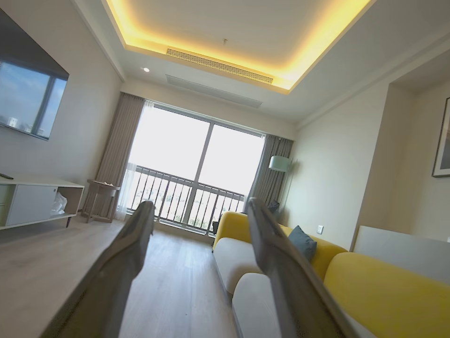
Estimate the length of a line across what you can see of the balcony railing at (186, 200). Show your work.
Real span ≈ 73.5 cm
Edge pixels: (179, 224), (192, 180)
Span in the image = √((192 − 179)² + (224 − 180)²) = 46 px
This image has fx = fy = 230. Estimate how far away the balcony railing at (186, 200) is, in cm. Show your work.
Distance from the camera = focal length × real span / span in the image = 230 × 73.5 / 46 = 367.5 cm
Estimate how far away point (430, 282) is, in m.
0.958
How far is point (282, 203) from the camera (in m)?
3.453
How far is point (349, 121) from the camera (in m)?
2.448
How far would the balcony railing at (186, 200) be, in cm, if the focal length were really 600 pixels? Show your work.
Distance from the camera = focal length × real span / span in the image = 600 × 73.5 / 46 = 958.7 cm
